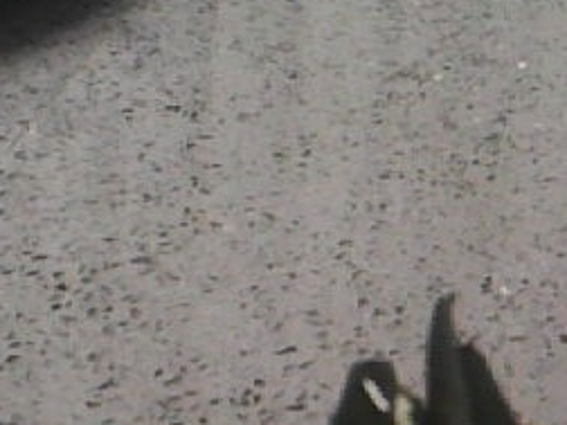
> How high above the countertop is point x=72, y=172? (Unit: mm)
0 mm.
